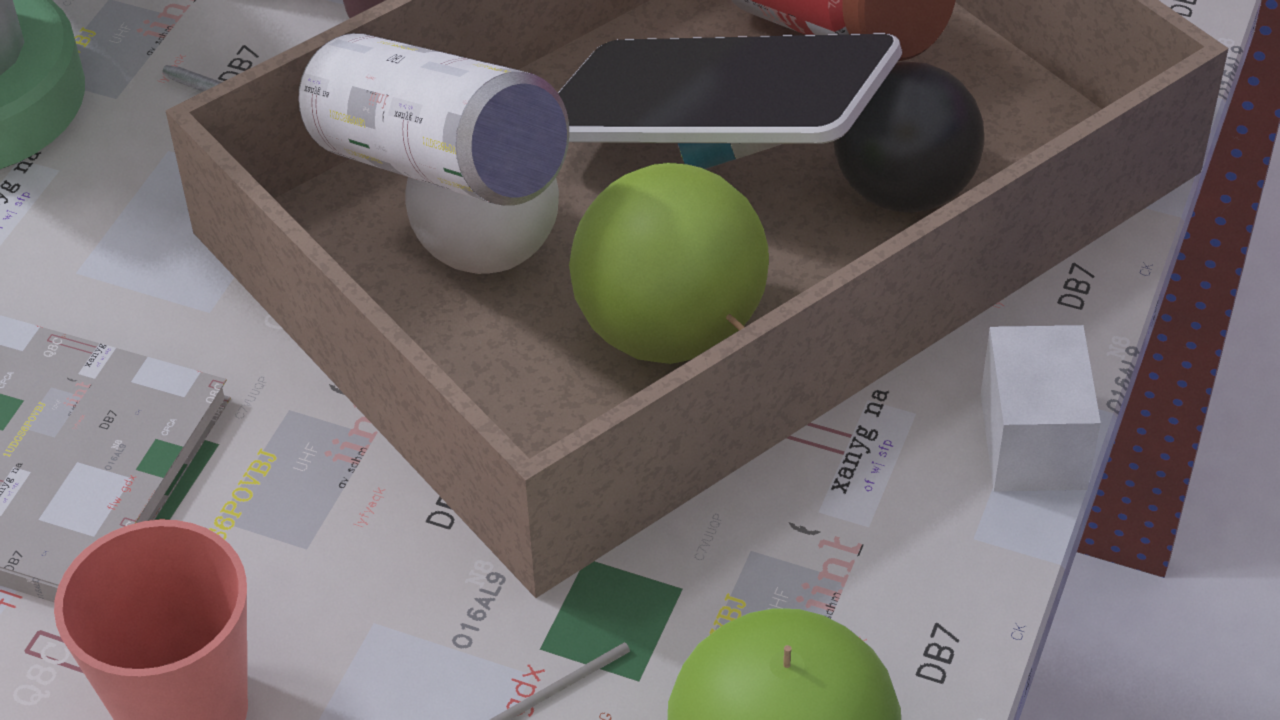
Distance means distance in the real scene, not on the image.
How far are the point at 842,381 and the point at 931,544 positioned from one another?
8.2cm

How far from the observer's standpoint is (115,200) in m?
1.089

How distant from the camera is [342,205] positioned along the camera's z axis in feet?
3.544

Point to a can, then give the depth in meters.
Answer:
(436, 117), 0.928 meters

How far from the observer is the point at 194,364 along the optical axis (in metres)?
1.022

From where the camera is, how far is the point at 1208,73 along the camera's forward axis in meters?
1.035

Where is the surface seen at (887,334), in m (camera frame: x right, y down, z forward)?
(0.103, -0.011, 0.991)

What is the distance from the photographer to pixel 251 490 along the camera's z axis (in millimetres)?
976

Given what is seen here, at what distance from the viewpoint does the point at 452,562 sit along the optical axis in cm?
95.0

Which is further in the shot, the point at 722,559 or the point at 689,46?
the point at 689,46

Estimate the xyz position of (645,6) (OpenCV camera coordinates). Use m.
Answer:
(0.003, -0.174, 1.168)

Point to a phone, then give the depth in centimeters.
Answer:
(727,88), 104.1 centimeters

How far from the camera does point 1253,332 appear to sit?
217.9 cm

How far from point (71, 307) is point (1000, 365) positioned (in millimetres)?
406

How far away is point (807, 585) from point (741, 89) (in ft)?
0.753

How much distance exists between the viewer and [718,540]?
955 mm

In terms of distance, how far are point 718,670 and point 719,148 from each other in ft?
0.950

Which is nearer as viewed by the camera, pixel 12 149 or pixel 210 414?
pixel 210 414

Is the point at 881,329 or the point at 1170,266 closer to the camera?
the point at 881,329
